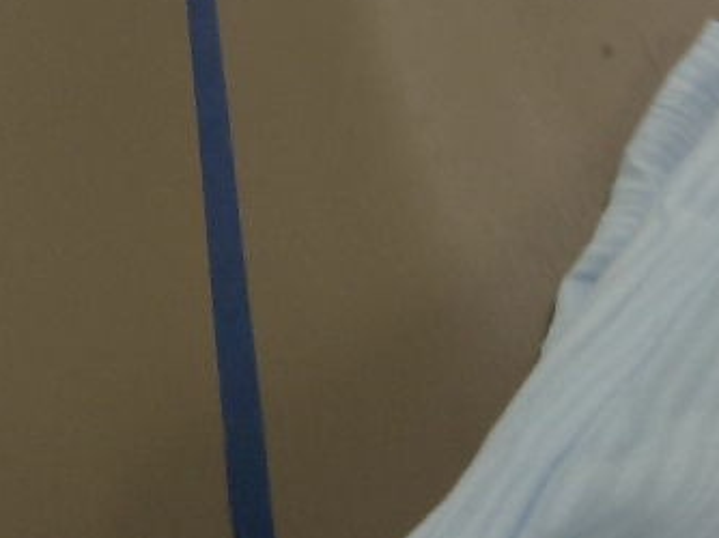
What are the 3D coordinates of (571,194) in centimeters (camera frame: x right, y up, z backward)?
(5.8, 2.1, -27.9)

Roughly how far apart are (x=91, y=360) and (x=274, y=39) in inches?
4.68

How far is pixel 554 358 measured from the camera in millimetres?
223

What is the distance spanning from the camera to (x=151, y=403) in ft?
0.83

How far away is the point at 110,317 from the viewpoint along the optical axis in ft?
0.88

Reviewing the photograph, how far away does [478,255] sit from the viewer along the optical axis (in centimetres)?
27.1

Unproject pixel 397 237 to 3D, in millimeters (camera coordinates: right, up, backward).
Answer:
(10, 9, -275)

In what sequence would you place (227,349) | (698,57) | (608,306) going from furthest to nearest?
1. (698,57)
2. (227,349)
3. (608,306)

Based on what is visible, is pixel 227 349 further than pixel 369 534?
Yes

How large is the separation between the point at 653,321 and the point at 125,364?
13.1 centimetres

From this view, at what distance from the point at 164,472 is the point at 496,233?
4.21 inches

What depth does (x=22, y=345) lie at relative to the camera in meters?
0.27

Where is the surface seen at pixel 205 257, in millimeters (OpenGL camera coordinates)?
(-43, 3, -275)

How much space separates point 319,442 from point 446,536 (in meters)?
0.06

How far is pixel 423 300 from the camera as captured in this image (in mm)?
265

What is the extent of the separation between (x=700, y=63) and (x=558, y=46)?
1.63 inches

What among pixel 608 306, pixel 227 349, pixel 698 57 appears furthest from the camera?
pixel 698 57

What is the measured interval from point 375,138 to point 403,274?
0.152 feet

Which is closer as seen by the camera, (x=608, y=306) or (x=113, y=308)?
(x=608, y=306)

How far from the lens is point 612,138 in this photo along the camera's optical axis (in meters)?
0.29

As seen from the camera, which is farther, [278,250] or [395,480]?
[278,250]

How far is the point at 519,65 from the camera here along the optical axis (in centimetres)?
30.3

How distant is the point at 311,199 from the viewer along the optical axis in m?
0.28
